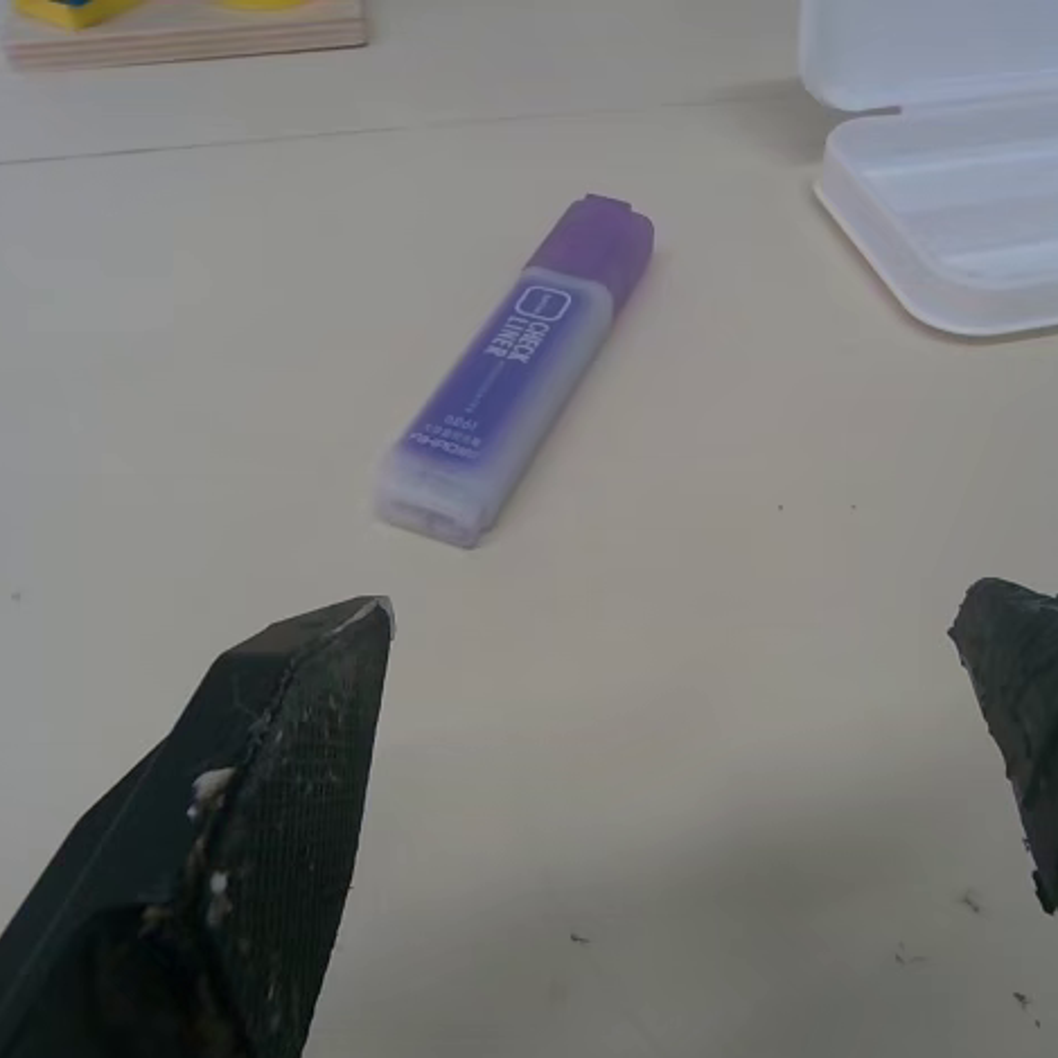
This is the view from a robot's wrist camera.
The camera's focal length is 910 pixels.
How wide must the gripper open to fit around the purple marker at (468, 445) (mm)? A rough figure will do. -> About 25 mm
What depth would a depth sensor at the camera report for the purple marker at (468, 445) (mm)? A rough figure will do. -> About 191 mm
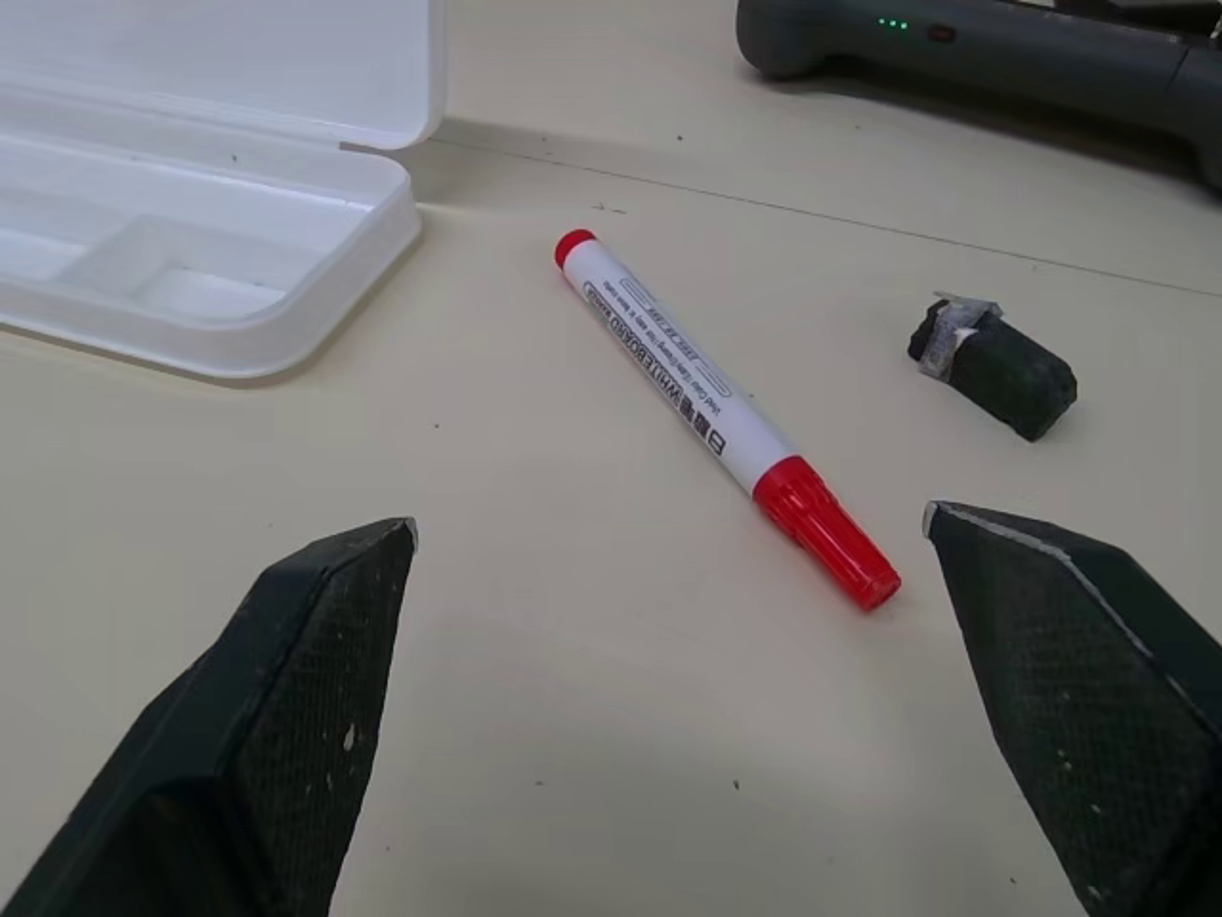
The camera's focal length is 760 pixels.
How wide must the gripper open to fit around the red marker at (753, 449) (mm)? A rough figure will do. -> About 14 mm
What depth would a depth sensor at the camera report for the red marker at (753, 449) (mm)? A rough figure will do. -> About 164 mm
